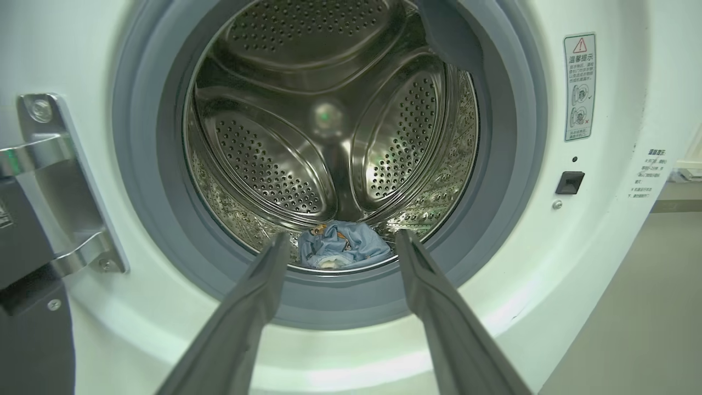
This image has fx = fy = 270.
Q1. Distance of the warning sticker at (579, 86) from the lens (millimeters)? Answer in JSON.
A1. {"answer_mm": 191}

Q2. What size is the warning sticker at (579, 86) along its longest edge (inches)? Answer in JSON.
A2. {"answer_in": 3.1}

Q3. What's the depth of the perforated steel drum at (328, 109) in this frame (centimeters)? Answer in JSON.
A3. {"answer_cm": 47.7}

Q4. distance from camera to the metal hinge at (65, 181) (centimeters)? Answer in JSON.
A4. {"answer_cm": 16.2}

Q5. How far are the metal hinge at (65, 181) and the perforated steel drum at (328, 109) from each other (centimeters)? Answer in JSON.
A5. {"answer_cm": 37.2}

